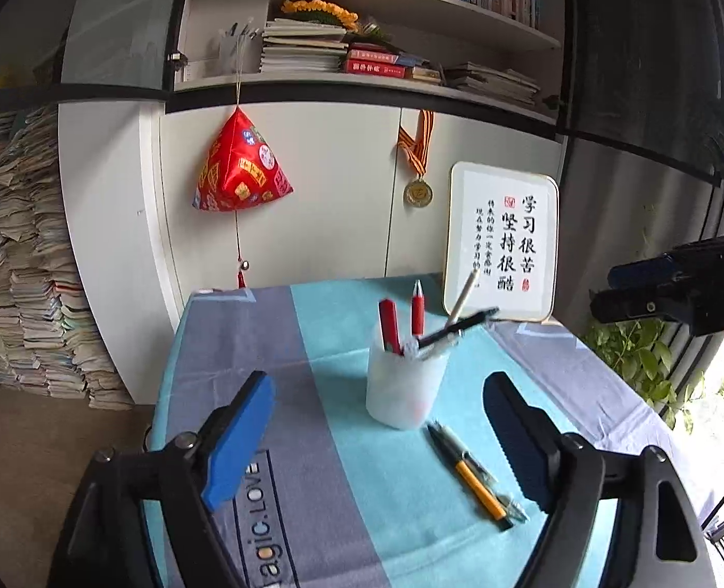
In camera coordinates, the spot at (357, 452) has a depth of 27 cm.
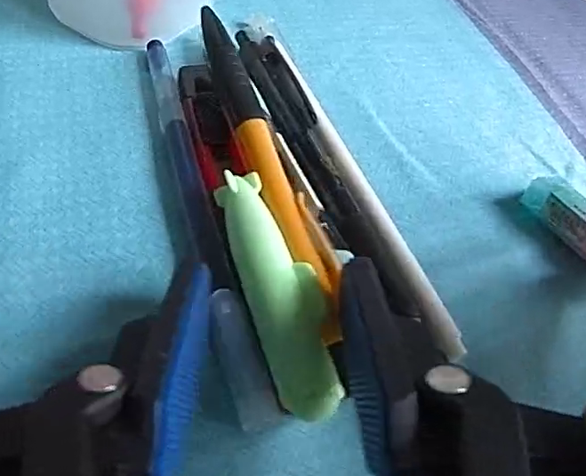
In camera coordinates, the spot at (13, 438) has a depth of 7 cm.
